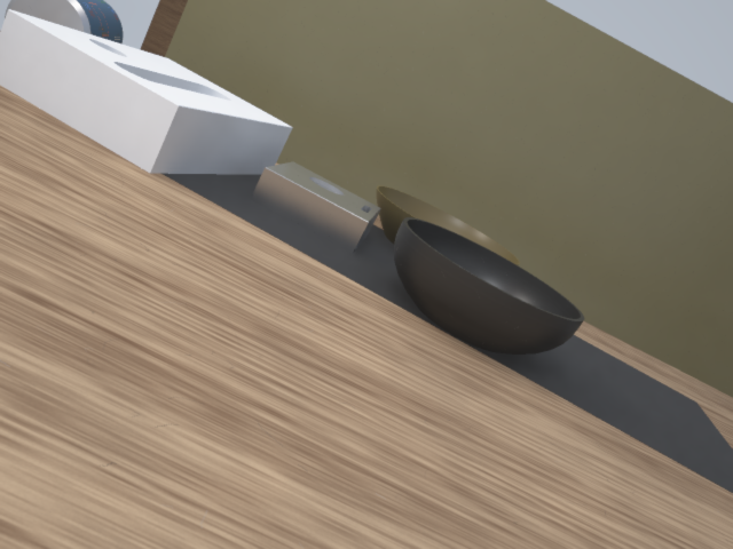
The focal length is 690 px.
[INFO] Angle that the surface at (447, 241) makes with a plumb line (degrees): 6
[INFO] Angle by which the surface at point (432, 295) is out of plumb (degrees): 35
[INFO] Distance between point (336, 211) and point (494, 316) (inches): 6.1
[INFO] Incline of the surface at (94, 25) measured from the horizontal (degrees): 58
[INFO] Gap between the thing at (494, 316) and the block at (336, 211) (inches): 1.2
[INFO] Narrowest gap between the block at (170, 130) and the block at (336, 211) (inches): 1.0
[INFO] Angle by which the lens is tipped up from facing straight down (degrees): 76
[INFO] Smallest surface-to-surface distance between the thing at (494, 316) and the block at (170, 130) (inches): 5.9
